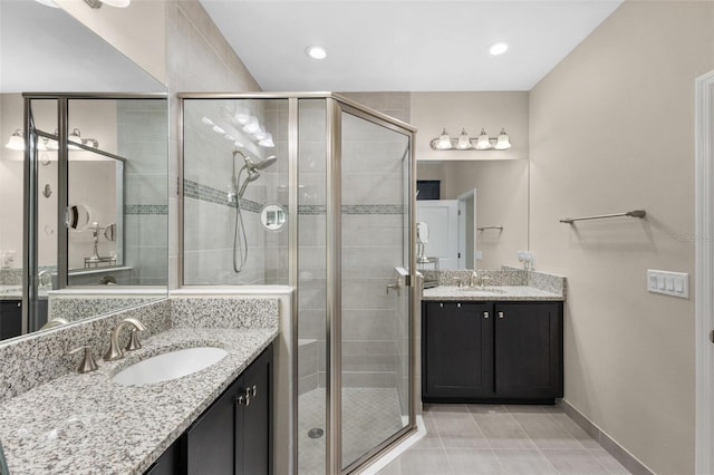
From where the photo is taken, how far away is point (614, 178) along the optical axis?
6.59 ft

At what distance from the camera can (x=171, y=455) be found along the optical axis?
0.84 meters

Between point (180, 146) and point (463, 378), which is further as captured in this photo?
point (463, 378)

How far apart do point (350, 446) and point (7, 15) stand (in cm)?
223

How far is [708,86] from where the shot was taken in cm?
146

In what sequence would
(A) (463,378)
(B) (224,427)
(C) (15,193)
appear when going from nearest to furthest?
(C) (15,193), (B) (224,427), (A) (463,378)

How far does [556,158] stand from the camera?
103 inches

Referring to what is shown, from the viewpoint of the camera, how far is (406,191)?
2.24m

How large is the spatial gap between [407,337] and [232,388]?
136 centimetres

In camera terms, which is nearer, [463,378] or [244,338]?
[244,338]

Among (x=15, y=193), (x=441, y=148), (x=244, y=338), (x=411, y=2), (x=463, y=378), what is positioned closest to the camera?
(x=15, y=193)

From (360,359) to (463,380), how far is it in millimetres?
1085

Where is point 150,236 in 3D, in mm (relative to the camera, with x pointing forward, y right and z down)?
(1552, -975, -3)

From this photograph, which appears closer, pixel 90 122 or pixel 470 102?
pixel 90 122

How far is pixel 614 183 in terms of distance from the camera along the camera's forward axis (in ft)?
6.59

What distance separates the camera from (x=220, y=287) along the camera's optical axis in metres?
1.77

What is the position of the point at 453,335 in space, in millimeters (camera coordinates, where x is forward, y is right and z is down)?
(2566, 752, 760)

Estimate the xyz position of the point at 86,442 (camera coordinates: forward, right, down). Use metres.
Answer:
(0.72, -0.59, 0.45)

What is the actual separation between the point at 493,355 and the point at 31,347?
2.64m

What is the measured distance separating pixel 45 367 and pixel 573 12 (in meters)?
3.06

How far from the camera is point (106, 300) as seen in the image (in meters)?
1.31

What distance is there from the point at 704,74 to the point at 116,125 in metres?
2.55

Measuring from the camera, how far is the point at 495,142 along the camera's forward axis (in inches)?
119
